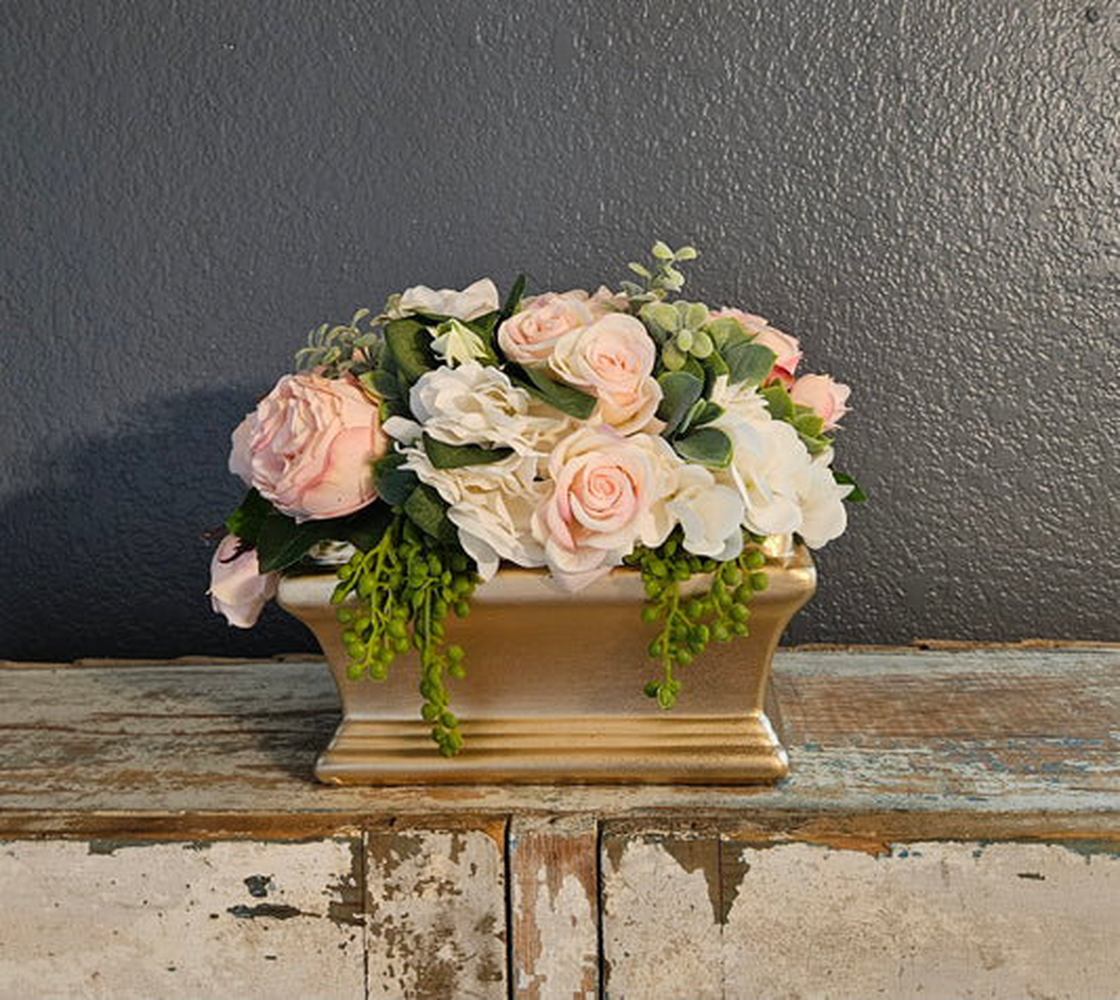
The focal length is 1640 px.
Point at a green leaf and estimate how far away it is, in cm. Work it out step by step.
Position in the image: (461, 454)
Edges: (425, 452), (509, 454)
Size in the image = √((509 − 425)² + (454 − 452)²) = 84 px
Actual size ≈ 4.3 cm
Depth = focal length × actual size ÷ size in the image = 1640 × 4.3 ÷ 84 = 84.0 cm
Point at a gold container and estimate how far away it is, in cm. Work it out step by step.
Position in the image: (564, 692)
Edges: (341, 696), (770, 688)
Size in the image = √((770 − 341)² + (696 − 688)²) = 429 px
Actual size ≈ 23.7 cm
Depth = focal length × actual size ÷ size in the image = 1640 × 23.7 ÷ 429 = 90.6 cm
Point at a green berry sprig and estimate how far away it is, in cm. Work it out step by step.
Position in the image: (406, 616)
Edges: (389, 526), (444, 755)
Size in the image = √((444 − 389)² + (755 − 526)²) = 236 px
Actual size ≈ 12.4 cm
Depth = focal length × actual size ÷ size in the image = 1640 × 12.4 ÷ 236 = 86.2 cm
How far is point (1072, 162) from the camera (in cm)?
116.5
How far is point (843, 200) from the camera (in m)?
1.180
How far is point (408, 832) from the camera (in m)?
0.857
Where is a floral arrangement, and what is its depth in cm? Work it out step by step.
Position in the image: (532, 465)
Edges: (242, 503), (835, 427)
Size in the image = √((835 − 242)² + (503 − 427)²) = 598 px
Actual size ≈ 31.2 cm
Depth = focal length × actual size ÷ size in the image = 1640 × 31.2 ÷ 598 = 85.6 cm
